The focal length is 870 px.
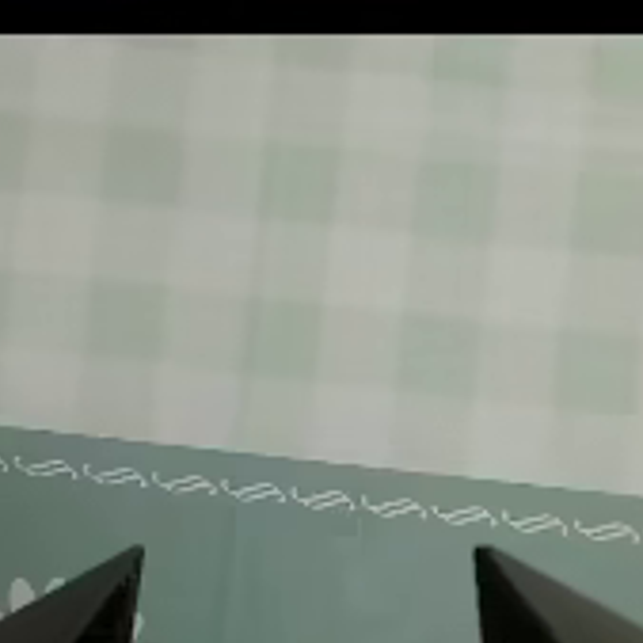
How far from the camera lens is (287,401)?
0.441m

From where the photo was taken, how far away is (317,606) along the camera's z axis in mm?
423

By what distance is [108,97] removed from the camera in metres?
0.460

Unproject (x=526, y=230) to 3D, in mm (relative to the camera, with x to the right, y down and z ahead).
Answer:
(105, -46, 453)

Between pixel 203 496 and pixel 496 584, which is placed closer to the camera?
pixel 496 584

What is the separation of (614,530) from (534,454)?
0.178 feet

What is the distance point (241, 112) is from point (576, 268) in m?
0.189

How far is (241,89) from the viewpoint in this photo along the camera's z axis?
461 millimetres

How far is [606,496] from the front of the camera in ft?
1.423

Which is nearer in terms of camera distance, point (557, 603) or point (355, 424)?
point (557, 603)

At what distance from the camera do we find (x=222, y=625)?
423 mm

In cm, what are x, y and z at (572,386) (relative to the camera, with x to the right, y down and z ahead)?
(12.7, 3.3, 44.3)

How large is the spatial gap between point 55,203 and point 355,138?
0.158 metres

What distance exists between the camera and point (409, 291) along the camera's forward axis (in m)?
0.449

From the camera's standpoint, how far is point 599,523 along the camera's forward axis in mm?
431

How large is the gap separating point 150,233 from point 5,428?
0.124 m

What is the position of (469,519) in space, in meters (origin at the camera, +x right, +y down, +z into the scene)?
(0.074, 0.099, 0.431)

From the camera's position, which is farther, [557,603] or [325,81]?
[325,81]

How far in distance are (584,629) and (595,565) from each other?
1.002ft

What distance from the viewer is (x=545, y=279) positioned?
450 millimetres

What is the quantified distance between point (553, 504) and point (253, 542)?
0.152m
